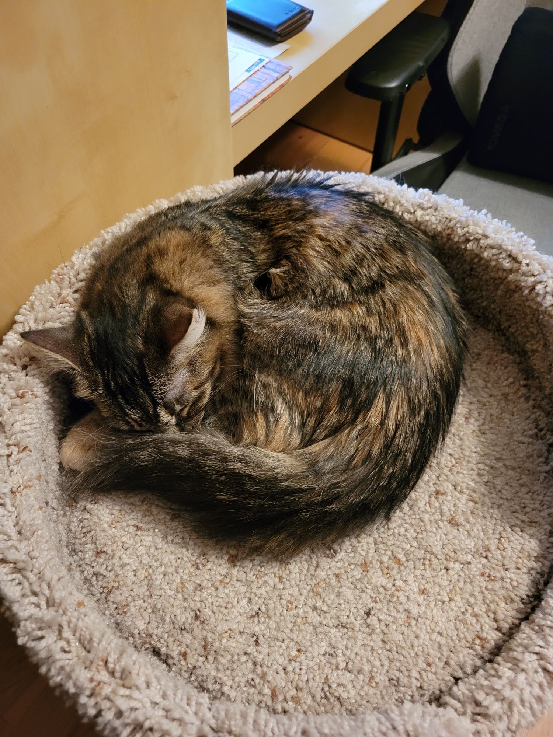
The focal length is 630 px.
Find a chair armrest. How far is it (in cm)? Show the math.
Location: (399, 58)
Edges: (354, 93), (444, 20)
Size in pixels = √((444 − 354)² + (93 − 20)²) = 116 px
Real size ≈ 16.2 cm
Depth = focal length × real size ÷ size in pixels = 630 × 16.2 ÷ 116 = 88.0 cm
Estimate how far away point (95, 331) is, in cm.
62.3
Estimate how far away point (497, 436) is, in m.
0.754
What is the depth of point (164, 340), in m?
0.582
